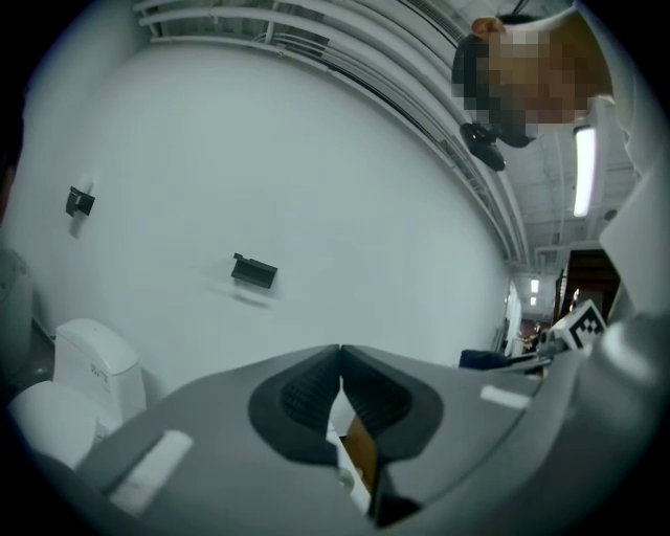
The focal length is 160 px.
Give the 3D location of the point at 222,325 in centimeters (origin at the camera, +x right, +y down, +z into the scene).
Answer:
(-50.8, 25.7, 58.1)

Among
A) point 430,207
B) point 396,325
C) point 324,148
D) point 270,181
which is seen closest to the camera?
point 270,181

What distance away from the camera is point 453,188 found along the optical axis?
1.28 meters

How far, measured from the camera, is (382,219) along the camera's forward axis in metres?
0.90

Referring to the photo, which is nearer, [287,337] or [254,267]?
[254,267]

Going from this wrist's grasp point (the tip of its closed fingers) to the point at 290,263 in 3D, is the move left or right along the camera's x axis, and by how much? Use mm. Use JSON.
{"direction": "left", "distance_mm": 223}

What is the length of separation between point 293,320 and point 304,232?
419 mm

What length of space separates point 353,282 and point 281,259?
384 mm

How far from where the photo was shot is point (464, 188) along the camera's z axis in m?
1.39

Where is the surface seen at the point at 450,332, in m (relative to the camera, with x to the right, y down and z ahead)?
(1.062, 0.616, 1.233)

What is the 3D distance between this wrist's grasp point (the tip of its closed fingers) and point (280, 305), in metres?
0.65

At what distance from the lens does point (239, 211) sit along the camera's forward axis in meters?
0.61

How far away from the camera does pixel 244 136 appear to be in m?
0.58

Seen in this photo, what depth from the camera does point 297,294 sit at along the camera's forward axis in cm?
71.5

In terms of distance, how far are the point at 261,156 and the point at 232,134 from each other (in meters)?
0.21

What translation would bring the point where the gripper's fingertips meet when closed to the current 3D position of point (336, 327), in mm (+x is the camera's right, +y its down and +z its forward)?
(-14, 262, 682)

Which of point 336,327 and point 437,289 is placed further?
point 437,289

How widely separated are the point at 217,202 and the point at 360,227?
714 millimetres

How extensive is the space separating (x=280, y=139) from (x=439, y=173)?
4.473ft

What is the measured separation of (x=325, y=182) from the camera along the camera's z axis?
2.484ft

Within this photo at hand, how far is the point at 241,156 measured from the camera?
59.1 centimetres

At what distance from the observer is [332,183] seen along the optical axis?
2.536 ft

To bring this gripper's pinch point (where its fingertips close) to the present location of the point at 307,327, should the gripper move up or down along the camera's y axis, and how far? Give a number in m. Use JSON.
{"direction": "down", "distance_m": 0.240}

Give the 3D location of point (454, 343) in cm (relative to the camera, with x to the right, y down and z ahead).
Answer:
(118.6, 78.0, 128.5)

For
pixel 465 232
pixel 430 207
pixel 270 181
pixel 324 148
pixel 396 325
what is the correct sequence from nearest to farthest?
1. pixel 270 181
2. pixel 324 148
3. pixel 396 325
4. pixel 430 207
5. pixel 465 232

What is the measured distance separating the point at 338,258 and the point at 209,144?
0.87m
